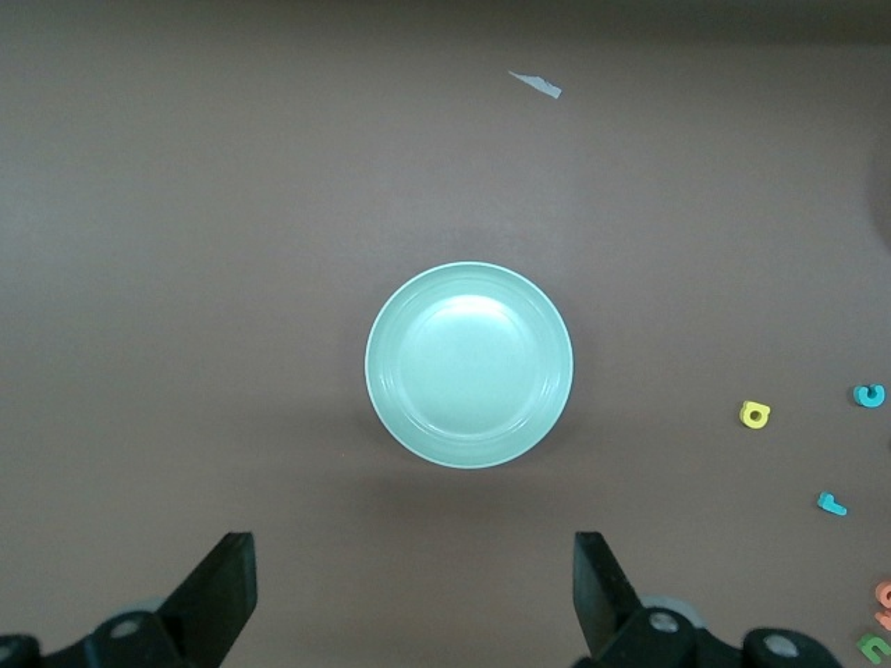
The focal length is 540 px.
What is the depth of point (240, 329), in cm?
54.6
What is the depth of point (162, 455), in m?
0.555
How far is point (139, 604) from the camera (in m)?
0.558
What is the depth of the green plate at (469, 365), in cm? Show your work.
True size ≈ 19.9 cm
Edge pixels: (365, 365), (574, 365)
Apparent size = 574 - 365 = 209 px
Distance from the camera = focal length * true size / apparent size = 540 * 19.9 / 209 = 51.4 cm
